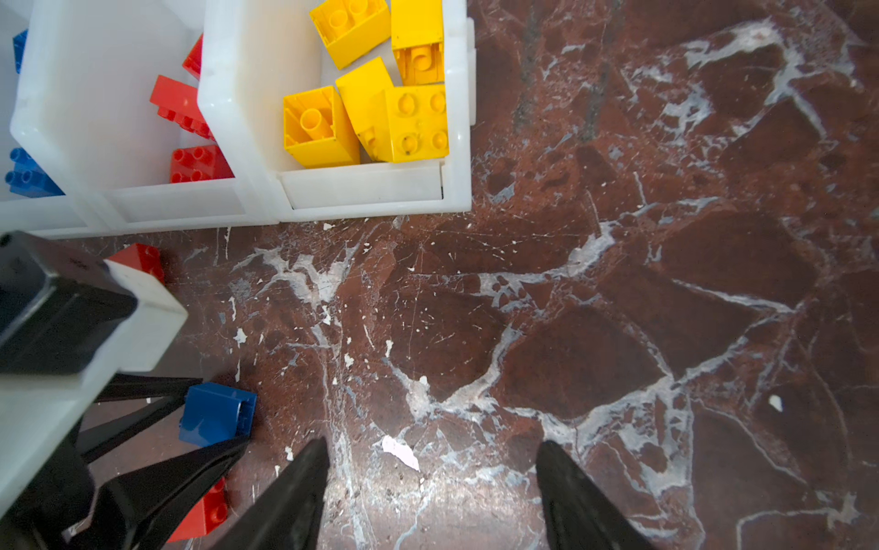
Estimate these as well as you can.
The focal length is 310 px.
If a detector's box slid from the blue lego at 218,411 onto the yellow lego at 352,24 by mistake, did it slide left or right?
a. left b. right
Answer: b
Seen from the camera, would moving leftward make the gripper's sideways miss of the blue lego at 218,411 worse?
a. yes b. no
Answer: b
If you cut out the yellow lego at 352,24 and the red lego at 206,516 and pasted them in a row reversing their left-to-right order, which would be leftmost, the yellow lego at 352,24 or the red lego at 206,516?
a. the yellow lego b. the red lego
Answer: a
